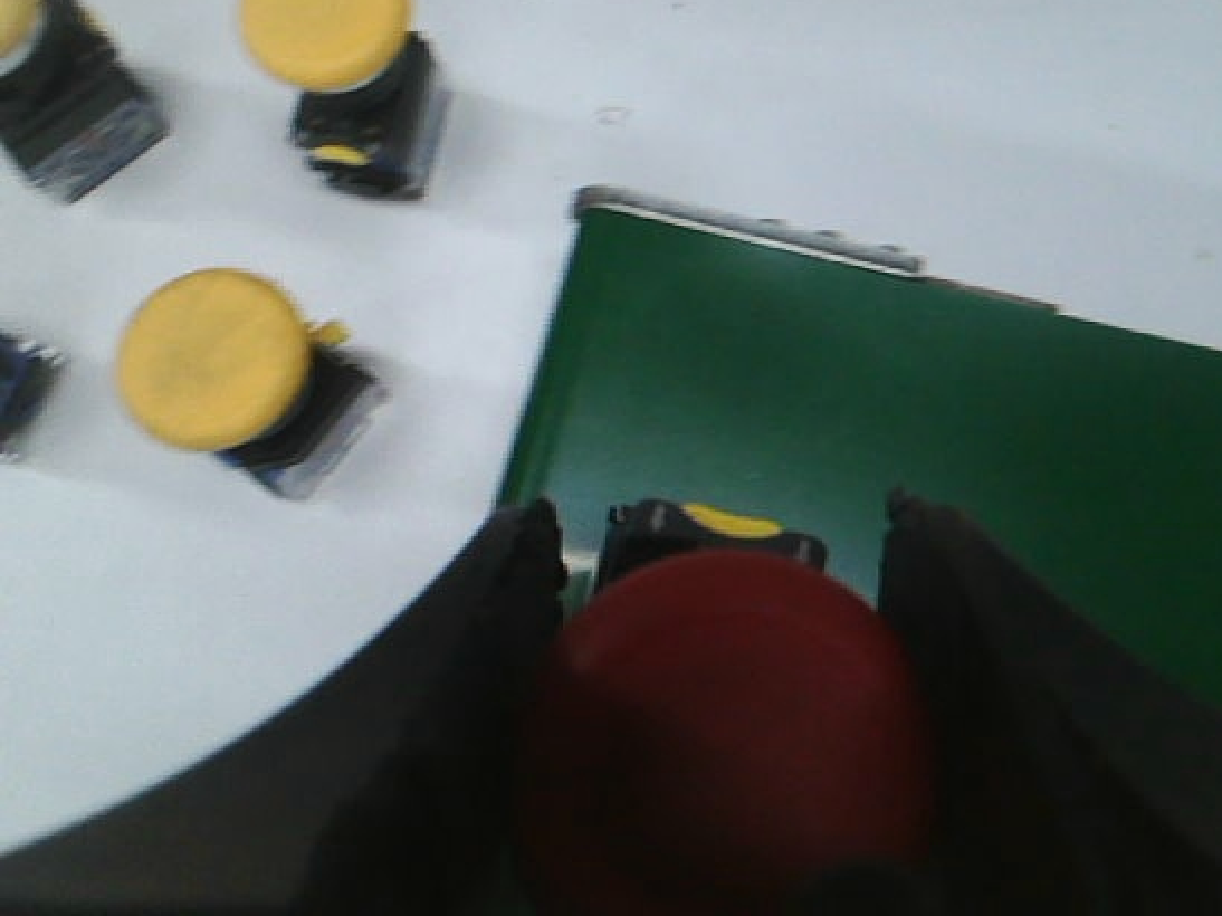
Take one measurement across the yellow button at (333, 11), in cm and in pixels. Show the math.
Physical size ≈ 3.6 cm
Edge pixels: (242, 11), (409, 11)
Apparent size = 409 − 242 = 167 px
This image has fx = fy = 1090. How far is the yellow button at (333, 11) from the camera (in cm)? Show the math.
Distance = focal length × physical size / apparent size = 1090 × 3.6 / 167 = 23.5 cm
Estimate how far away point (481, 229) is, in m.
0.314
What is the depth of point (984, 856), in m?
0.091
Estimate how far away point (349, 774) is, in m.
0.070
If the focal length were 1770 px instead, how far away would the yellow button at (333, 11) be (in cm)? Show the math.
Distance = focal length × physical size / apparent size = 1770 × 3.6 / 167 = 38.2 cm
